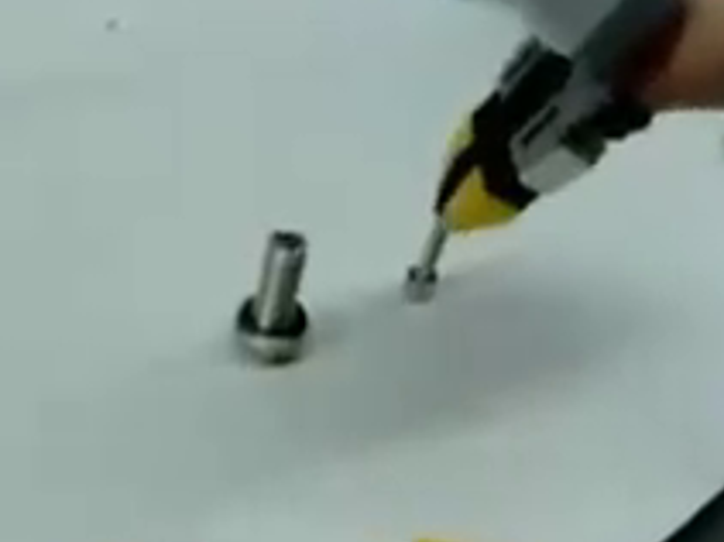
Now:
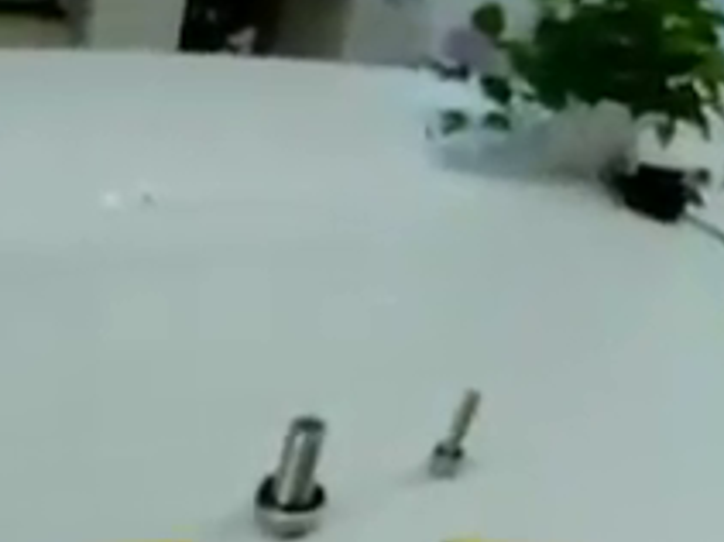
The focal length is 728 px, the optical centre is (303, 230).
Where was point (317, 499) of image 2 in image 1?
[299, 322]
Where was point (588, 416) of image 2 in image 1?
[575, 239]
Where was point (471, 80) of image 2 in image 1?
out of view
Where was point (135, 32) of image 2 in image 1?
out of view
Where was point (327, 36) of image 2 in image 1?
out of view
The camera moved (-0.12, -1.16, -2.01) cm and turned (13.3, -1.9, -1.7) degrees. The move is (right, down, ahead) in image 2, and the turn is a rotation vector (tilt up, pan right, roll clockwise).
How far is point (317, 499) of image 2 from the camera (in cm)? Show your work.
In image 1: (299, 322)
Lens distortion: too large to triangulate
Depth by eye ≈ 36.2 cm
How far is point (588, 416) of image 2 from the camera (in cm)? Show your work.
In image 1: (575, 239)
Lens distortion: too large to triangulate
Depth by eye ≈ 50.0 cm
